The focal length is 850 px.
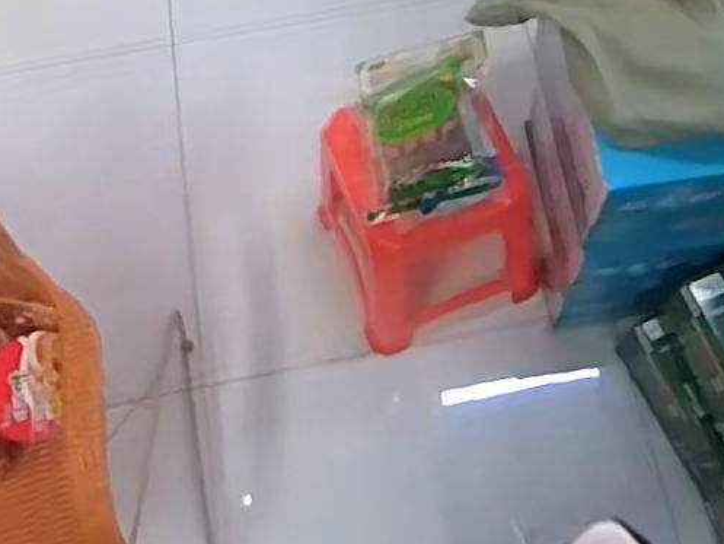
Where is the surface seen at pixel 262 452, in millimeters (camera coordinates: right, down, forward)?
(-174, 319, 1610)

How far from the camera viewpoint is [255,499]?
1.59m

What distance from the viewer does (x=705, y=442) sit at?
140.1 centimetres

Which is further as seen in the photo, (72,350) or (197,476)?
(197,476)

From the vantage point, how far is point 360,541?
5.151 ft

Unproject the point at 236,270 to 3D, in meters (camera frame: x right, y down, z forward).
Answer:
(-0.246, -0.009, 1.732)

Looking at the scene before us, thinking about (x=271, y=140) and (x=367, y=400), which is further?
(x=271, y=140)

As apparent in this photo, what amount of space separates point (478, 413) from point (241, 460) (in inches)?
17.20

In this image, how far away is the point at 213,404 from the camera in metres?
1.62

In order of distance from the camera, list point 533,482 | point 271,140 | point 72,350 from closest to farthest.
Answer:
point 72,350, point 533,482, point 271,140

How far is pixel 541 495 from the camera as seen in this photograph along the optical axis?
5.033ft

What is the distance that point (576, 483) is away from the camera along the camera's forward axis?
1531 millimetres

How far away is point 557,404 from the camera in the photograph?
1.58 metres

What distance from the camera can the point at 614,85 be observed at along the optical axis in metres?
0.99

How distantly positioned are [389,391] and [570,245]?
0.48 meters

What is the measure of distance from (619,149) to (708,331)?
0.38 metres

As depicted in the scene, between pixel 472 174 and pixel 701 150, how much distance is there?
11.88 inches

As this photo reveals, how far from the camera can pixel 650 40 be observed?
3.198 feet

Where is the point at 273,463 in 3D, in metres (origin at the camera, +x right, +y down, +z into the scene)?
(-0.155, 0.337, 1.605)

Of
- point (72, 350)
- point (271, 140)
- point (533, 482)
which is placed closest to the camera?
point (72, 350)

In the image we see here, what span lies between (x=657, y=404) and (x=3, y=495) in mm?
1049

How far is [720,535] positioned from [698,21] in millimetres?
903

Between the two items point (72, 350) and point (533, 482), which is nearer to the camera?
point (72, 350)
